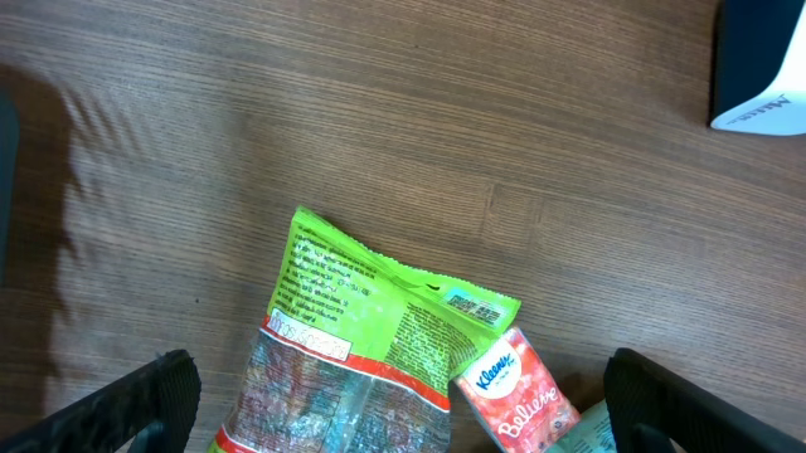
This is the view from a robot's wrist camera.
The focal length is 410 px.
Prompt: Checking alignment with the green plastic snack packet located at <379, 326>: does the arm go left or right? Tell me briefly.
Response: Left.

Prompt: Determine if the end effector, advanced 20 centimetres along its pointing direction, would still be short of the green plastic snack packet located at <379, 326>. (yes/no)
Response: No.

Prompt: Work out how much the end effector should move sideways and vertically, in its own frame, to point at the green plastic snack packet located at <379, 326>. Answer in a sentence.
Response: The gripper should go 1.3 centimetres left and 7.4 centimetres down.

